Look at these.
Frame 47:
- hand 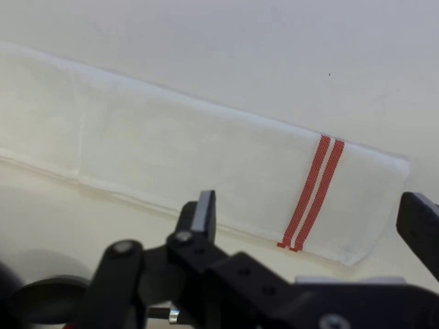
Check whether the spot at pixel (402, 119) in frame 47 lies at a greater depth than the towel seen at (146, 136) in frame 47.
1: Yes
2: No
2
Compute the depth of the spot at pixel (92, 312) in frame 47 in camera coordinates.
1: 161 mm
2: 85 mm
2
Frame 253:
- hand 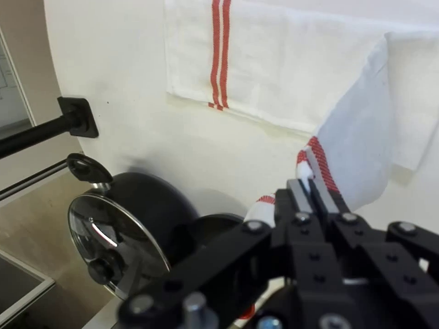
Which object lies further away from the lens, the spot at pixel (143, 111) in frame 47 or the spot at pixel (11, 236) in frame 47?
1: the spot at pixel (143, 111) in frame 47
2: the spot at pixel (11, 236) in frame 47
2
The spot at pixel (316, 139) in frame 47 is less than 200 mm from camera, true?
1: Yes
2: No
2
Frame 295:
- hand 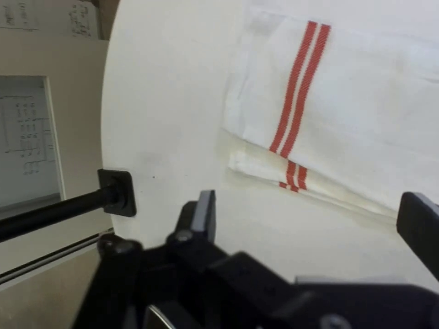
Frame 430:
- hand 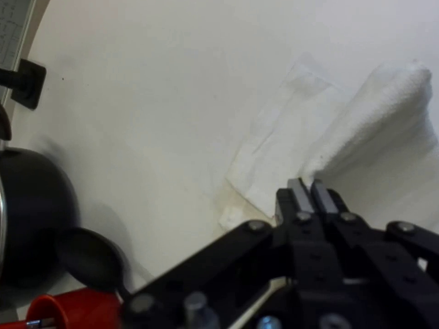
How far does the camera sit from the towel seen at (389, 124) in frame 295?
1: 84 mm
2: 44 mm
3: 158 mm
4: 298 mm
4
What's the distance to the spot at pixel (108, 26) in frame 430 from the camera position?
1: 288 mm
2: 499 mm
2
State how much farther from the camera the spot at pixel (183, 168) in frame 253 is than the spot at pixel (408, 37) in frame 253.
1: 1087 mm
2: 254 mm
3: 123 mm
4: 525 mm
2
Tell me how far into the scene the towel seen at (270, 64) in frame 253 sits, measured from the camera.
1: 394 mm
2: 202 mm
1
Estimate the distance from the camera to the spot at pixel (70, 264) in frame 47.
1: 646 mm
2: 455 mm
2
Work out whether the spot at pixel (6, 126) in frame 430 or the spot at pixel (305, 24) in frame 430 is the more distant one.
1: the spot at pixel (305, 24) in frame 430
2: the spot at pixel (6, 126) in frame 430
2
